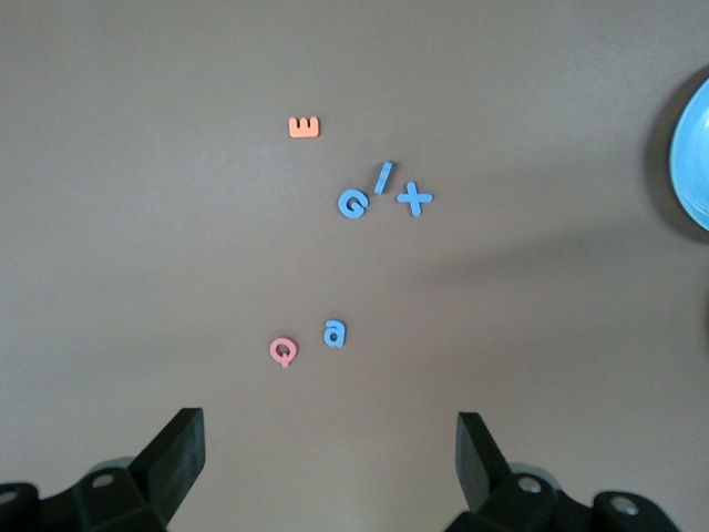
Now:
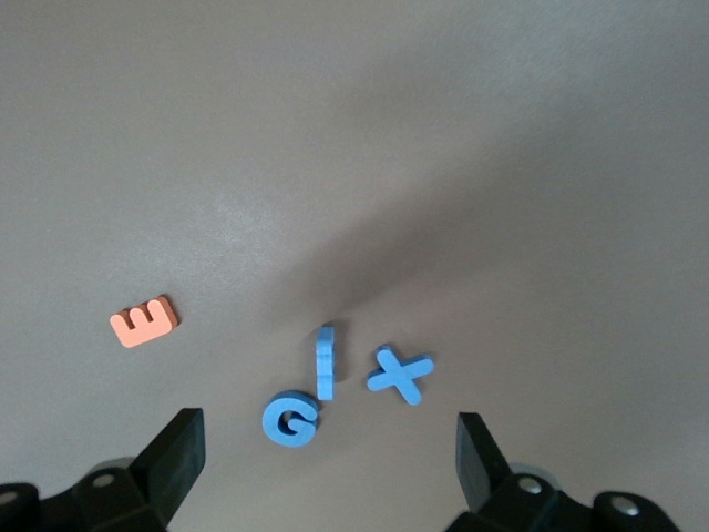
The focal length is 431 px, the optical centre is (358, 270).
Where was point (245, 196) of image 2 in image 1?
[376, 84]
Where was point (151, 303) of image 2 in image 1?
[312, 118]
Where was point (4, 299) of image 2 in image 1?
[241, 92]
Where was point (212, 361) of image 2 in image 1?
[326, 160]
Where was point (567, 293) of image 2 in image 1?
[507, 187]
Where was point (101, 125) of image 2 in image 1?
[324, 26]
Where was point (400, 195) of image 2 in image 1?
[446, 110]
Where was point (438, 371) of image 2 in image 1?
[432, 205]
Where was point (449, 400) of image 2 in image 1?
[432, 222]
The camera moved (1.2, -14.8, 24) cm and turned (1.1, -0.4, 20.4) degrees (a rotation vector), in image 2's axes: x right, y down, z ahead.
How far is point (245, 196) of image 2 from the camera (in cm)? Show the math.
Match in image 1: (376, 84)
Lens distortion: small
With the camera's turn undone = (376, 84) rotated by (-1.1, 0.4, -20.4) degrees = (315, 98)
Parallax in y = 98 − 196 = -98 px
Pixels from centre = 98 − 270 = -172 px
Depth = (focal length × move down − pixels from centre × move ahead) ÷ parallax = (431 × (-14.8) − (-172) × 24) ÷ (-98) = (-6378.8 − (-4128)) ÷ (-98) = -2250.8 ÷ (-98) = 23.0 cm
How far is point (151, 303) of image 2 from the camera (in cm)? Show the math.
Match in image 1: (312, 118)
Lens distortion: small
With the camera's turn undone = (312, 118) rotated by (-1.1, 0.4, -20.4) degrees = (267, 152)
Parallax in y = 152 − 303 = -151 px
Pixels from centre = 152 − 270 = -118 px
Depth = (focal length × move down − pixels from centre × move ahead) ÷ parallax = (431 × (-14.8) − (-118) × 24) ÷ (-151) = (-6378.8 − (-2832)) ÷ (-151) = -3546.8 ÷ (-151) = 23.5 cm
